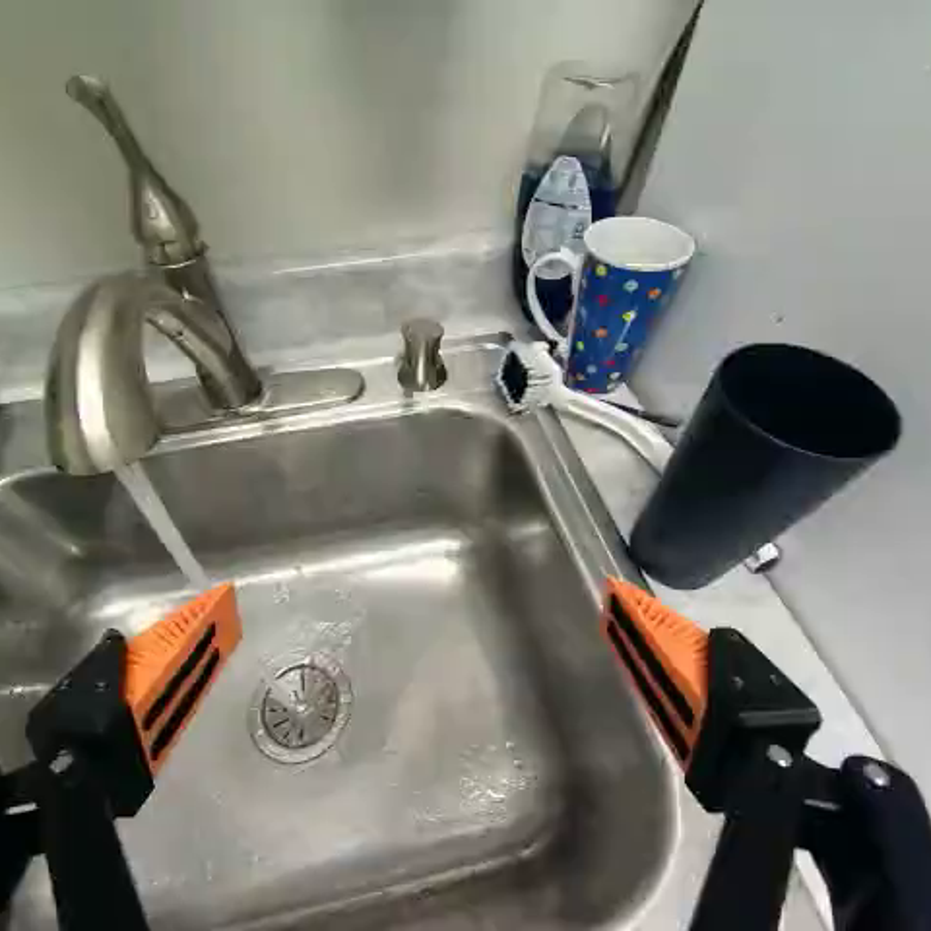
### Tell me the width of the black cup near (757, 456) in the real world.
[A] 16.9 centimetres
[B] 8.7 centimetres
B

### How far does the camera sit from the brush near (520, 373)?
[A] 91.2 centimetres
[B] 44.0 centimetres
B

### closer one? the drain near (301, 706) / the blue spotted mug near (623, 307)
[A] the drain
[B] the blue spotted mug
B

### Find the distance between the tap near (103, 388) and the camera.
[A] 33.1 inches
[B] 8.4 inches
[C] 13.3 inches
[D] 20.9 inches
B

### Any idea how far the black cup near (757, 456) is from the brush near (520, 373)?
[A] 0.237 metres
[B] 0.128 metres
A

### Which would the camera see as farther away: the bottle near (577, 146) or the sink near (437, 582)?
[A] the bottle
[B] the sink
B

